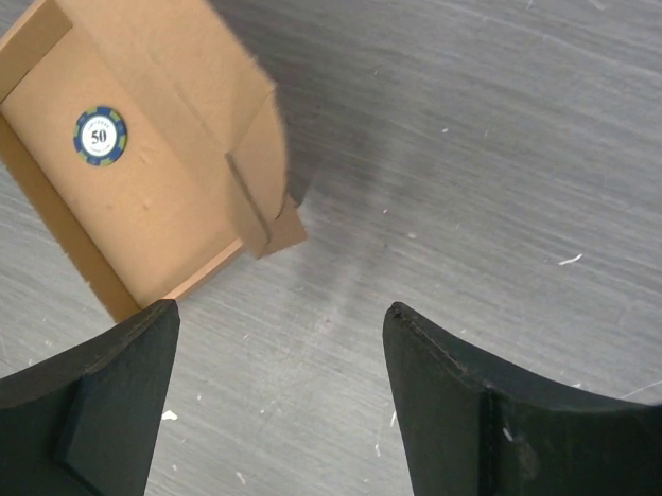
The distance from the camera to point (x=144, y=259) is 30.2 cm.
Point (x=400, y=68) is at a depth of 27.7 cm.
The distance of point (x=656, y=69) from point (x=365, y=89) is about 15.3 cm.
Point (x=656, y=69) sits 26.2 cm from the camera.
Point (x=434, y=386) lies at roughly 10.4 cm from the camera.
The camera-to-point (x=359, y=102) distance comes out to 28.1 cm.
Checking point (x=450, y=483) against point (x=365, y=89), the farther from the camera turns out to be point (x=365, y=89).
